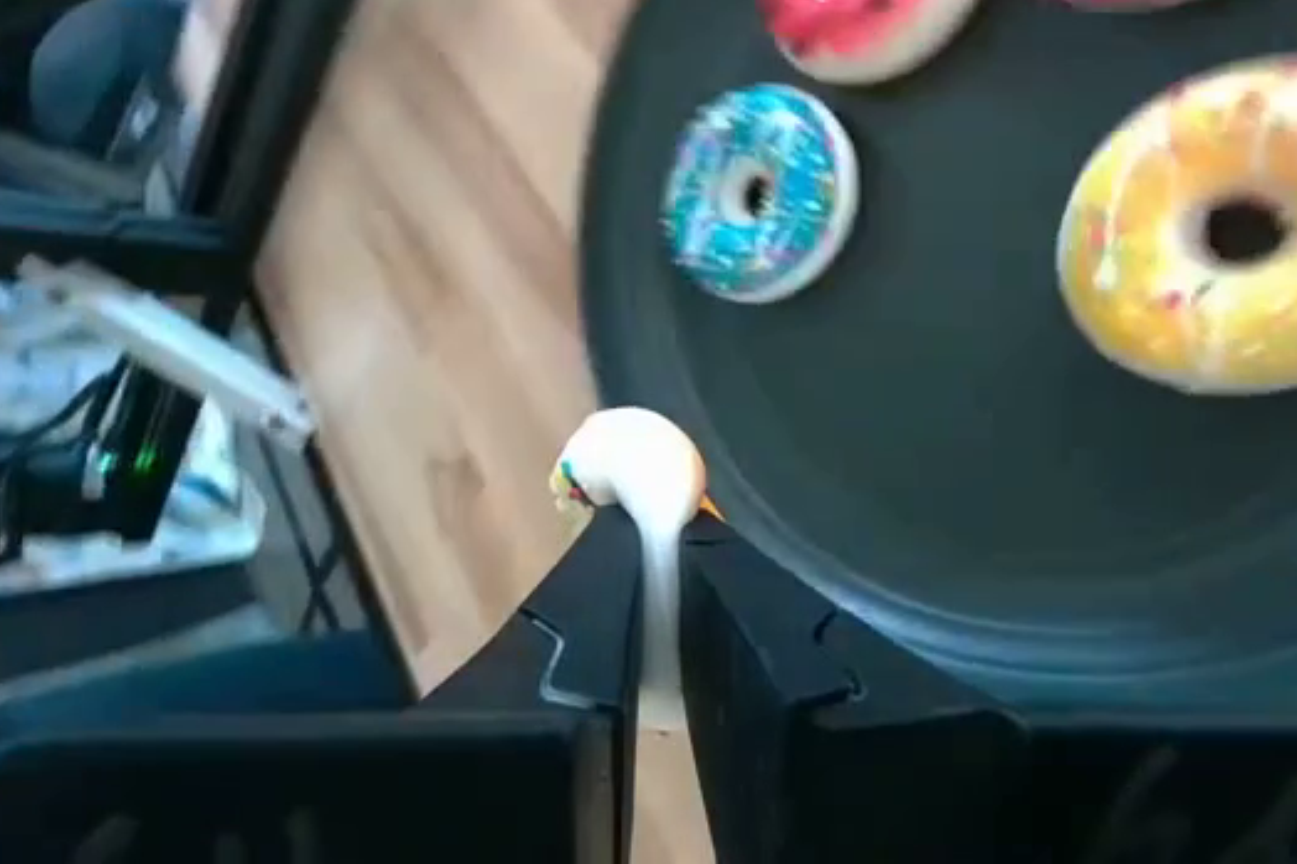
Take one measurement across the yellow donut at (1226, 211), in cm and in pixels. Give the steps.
Actual size ≈ 4.9 cm
Opposite edges: (1222, 70), (1222, 392)
Apparent size = 392 − 70 = 322 px
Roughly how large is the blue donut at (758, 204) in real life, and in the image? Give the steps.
Actual size ≈ 4.8 cm
Opposite edges: (727, 298), (796, 89)
Apparent size = √((796 − 727)² + (298 − 89)²) = 220 px
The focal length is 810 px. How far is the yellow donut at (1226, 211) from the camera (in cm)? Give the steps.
Depth = focal length × actual size / apparent size = 810 × 4.9 / 322 = 12.3 cm
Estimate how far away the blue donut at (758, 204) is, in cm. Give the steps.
Depth = focal length × actual size / apparent size = 810 × 4.8 / 220 = 17.7 cm
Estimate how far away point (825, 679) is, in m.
0.063
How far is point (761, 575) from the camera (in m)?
0.083
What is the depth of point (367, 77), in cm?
34.3
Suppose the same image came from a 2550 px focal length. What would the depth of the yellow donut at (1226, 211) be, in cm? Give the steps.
Depth = focal length × actual size / apparent size = 2550 × 4.9 / 322 = 38.8 cm
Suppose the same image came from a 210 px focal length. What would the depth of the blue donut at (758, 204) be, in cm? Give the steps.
Depth = focal length × actual size / apparent size = 210 × 4.8 / 220 = 4.6 cm
